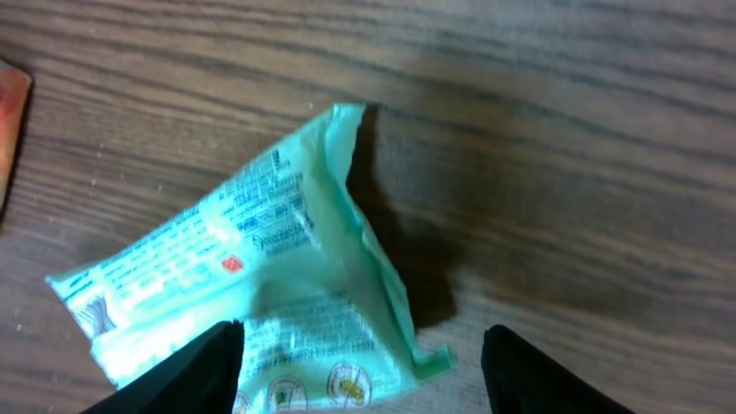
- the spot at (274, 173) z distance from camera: 3.9 in
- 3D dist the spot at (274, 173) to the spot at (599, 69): 3.3 in
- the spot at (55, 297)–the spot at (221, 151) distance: 4.1 in
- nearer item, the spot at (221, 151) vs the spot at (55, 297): The spot at (221, 151)
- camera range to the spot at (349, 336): 4.0 in
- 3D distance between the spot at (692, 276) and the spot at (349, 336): 3.6 in
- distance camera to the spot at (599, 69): 3.5 in
